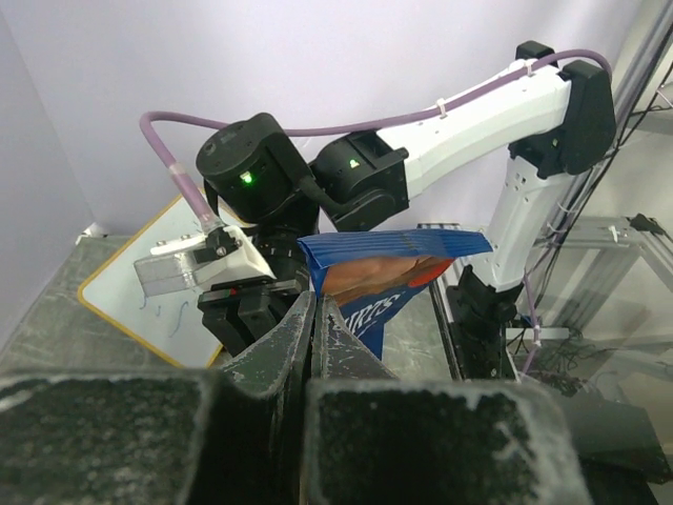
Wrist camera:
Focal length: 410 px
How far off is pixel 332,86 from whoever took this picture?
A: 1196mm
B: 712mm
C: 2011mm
B
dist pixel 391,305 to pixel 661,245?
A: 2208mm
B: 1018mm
B
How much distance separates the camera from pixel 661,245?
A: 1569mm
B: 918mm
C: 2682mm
B
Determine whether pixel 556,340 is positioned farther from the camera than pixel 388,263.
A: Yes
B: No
A
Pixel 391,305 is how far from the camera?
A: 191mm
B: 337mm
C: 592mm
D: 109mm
A
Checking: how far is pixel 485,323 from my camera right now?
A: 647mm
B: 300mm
A
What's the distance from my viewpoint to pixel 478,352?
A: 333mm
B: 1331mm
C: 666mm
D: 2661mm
C
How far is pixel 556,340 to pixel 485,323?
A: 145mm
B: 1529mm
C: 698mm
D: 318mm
C
